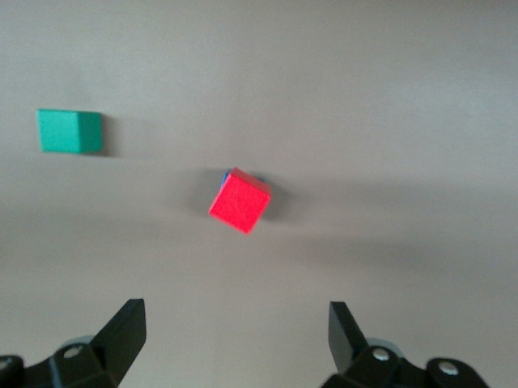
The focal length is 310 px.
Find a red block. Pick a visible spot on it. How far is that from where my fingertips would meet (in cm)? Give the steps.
Where the fingertips would meet: pixel (240, 309), depth: about 16.4 cm
Red block: pixel (244, 197), depth: about 34.1 cm
Forward = object depth - fingertip depth = 34.1 - 16.4 = 17.7 cm
Right of the fingertips: about -0.8 cm
Down from the fingertips: about -5.7 cm
Distance = sqrt(forward^2 + right^2 + down^2) = sqrt(17.7^2 + (-0.8)^2 + (-5.7)^2) = 18.6 cm
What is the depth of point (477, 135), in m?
0.393
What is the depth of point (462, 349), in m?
0.459
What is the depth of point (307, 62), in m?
0.381
